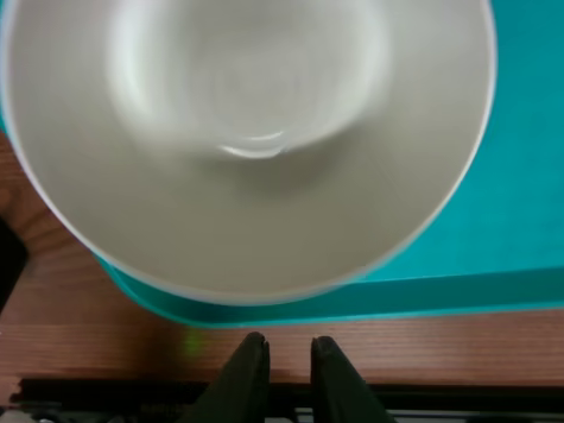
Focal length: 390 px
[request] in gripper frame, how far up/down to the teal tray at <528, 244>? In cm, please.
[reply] Shift 2.3 cm down.
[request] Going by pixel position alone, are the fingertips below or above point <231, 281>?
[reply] In the picture, the fingertips are below point <231, 281>.
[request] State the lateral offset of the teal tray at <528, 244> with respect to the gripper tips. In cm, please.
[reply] Probably 11.7 cm to the right.
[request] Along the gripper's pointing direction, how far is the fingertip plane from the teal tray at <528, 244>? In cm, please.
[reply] I'd say 9.1 cm.
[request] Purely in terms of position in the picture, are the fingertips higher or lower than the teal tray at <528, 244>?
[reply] In the picture, the fingertips appear lower than the teal tray at <528, 244>.
